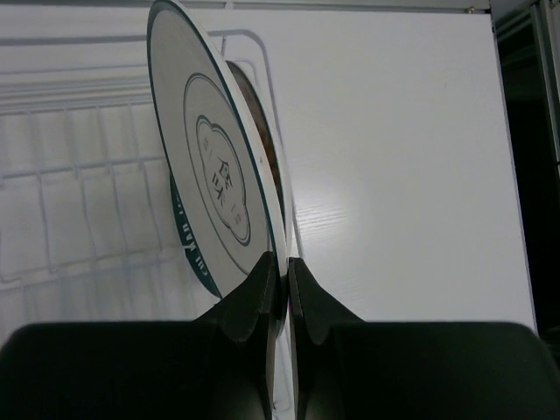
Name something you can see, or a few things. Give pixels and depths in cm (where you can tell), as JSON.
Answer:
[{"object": "pale ringed plate", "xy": [220, 175], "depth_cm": 19.4}, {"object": "orange-brown plate", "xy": [261, 131]}]

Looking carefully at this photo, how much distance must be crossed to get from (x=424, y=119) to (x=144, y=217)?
1.264ft

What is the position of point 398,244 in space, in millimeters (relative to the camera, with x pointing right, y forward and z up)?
(149, 456, -40)

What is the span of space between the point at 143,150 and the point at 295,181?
17.6 cm

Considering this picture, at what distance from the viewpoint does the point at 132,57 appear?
37.5cm

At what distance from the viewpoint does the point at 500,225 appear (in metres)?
0.505

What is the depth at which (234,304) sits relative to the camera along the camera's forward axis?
9.1 cm

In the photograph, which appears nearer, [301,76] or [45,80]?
[45,80]

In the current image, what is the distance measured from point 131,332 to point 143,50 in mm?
420

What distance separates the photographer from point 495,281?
0.498 metres

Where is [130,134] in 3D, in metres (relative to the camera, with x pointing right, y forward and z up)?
(-0.169, 0.371, 0.087)

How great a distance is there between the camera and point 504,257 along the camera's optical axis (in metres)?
0.504

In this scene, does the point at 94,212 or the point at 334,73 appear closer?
the point at 94,212

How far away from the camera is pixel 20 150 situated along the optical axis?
342 mm

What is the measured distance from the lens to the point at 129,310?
0.364 metres

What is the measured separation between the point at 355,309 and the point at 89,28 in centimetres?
44.3

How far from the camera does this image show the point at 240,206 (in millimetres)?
182

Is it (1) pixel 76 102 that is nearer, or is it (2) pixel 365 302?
(1) pixel 76 102
